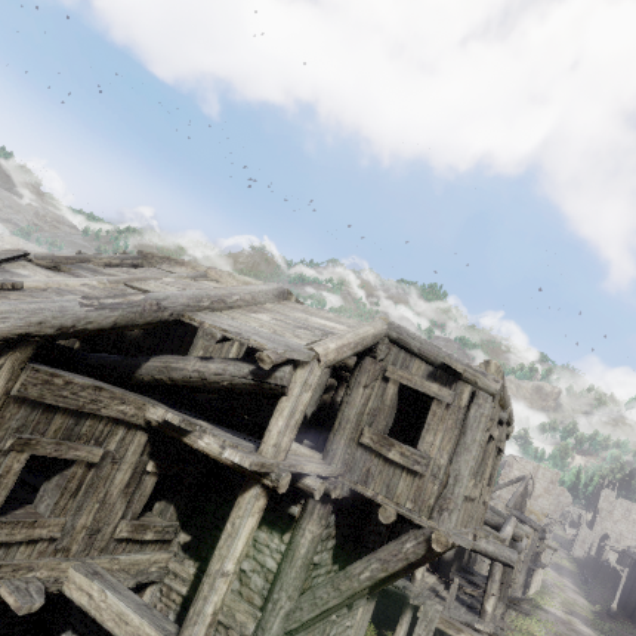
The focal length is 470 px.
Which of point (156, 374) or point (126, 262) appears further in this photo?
point (126, 262)

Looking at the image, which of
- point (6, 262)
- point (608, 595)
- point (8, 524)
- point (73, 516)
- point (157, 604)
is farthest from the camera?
point (608, 595)

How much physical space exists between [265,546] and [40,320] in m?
5.34

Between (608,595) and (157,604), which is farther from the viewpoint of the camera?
(608,595)

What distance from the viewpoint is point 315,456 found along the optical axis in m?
8.54

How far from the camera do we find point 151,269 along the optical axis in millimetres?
11198

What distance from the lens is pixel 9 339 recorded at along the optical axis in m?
5.62

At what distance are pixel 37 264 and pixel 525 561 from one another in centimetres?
3007

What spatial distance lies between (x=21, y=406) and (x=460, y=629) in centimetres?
719

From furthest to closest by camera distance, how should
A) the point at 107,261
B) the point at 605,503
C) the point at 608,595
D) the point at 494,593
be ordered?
the point at 605,503 > the point at 608,595 > the point at 494,593 > the point at 107,261

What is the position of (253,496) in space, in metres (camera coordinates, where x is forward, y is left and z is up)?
(6.39, 0.89, -2.51)

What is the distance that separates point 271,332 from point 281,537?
12.5ft

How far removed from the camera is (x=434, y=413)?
8082 millimetres

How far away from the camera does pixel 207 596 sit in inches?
238

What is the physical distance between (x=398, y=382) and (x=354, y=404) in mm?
911

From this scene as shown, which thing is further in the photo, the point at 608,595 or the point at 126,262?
the point at 608,595

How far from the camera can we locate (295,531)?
26.7ft

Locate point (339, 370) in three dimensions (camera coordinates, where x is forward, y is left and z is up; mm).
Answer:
(13015, -618, -1521)

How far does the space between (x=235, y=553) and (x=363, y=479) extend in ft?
9.12

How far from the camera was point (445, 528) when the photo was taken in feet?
23.8

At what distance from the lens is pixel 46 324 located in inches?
233

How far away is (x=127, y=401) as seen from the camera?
726 cm

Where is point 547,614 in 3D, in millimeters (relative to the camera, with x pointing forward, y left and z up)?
(29503, -15833, -20401)
